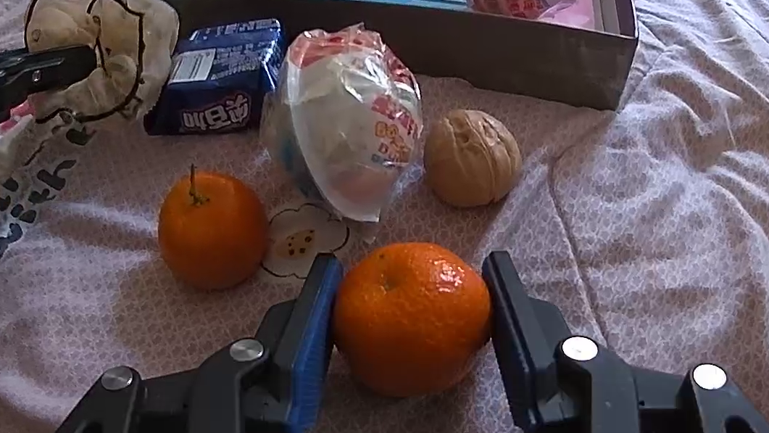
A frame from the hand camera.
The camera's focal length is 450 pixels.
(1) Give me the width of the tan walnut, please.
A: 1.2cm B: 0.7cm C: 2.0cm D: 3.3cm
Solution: D: 3.3cm
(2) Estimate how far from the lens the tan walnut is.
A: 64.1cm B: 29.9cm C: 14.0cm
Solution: C: 14.0cm
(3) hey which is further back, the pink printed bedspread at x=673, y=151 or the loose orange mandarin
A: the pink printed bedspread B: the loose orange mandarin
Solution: A: the pink printed bedspread
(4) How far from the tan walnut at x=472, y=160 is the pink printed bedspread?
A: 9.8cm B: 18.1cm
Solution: A: 9.8cm
